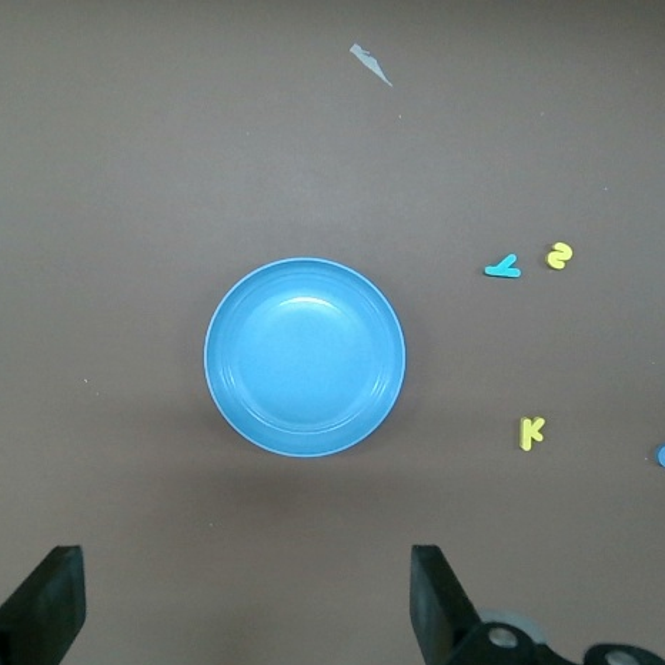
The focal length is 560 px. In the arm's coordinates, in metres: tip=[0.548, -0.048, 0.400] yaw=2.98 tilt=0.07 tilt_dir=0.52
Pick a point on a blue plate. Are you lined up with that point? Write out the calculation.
Blue plate: at (304, 358)
Where the gripper would land: (296, 357)
Offset right in the image ≈ 0.007 m
Offset up in the image ≈ -0.002 m
Image right, in the arm's axes = (cos(yaw), sin(yaw)) = (cos(2.98), sin(2.98)) = (-0.987, 0.161)
Image up, in the arm's axes = (-sin(yaw), cos(yaw)) = (-0.161, -0.987)
Move = offset right * image right + offset up * image up = 0.007 * (-0.987, 0.161) + (-0.002) * (-0.161, -0.987) = (-0.007, 0.003) m
Target = tip + move = (0.548, -0.048) + (-0.007, 0.003) = (0.541, -0.045) m
Distance to move = sqrt((-0.007)^2 + 0.003^2) = 0.008 m
Lined up (within 0.02 m)? 0.008 < 0.02, so yes
